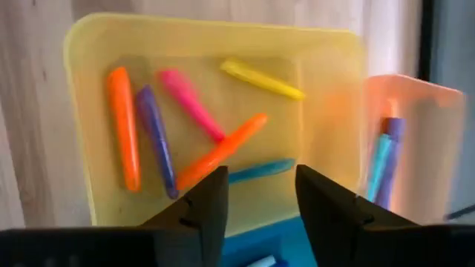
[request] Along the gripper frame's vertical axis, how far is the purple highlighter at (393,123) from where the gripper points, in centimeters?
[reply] Down by 2.8 cm.
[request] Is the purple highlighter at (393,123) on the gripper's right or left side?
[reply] Right.
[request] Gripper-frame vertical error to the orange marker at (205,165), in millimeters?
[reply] Down by 35 mm.
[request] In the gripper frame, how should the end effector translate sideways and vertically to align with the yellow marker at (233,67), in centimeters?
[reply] Left by 1.5 cm and up by 3.8 cm.
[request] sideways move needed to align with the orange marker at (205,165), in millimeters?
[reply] Left by 37 mm.
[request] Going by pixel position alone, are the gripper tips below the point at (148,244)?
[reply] No.
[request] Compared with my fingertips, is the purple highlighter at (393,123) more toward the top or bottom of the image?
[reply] Top.
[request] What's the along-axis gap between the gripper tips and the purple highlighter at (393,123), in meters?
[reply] 0.164 m.
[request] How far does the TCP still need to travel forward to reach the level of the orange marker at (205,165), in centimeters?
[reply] 7.5 cm.
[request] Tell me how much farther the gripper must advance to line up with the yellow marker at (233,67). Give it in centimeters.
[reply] 10.5 cm.
